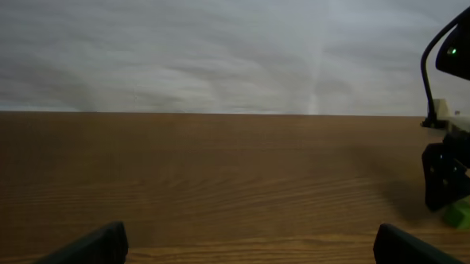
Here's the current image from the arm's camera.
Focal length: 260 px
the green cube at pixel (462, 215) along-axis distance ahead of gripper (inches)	8.5
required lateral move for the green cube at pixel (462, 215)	right
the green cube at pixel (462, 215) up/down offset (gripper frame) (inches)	6.7 down
